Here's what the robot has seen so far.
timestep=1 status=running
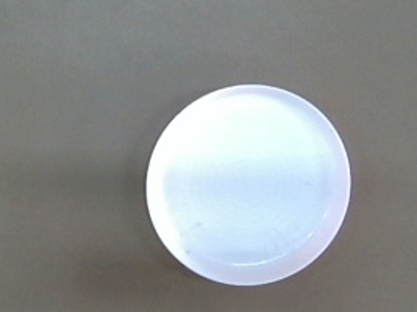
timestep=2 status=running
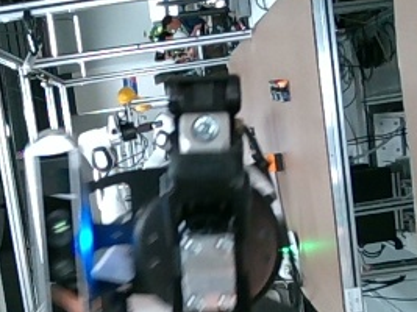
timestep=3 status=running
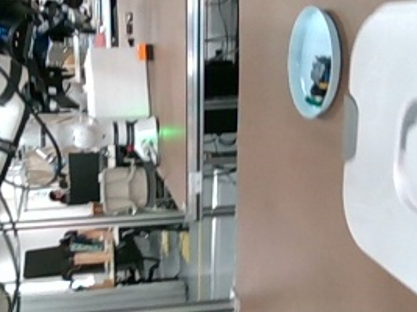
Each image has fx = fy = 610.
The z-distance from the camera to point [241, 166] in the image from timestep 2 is 20 cm.
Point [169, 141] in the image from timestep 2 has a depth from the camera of 22 cm.
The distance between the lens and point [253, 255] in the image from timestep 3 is 147 cm.
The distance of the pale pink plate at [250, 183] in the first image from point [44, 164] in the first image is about 19 cm.
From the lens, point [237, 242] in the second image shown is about 22 cm away.
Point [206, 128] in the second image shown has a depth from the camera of 22 cm.
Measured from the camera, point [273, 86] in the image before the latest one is 254 cm away.
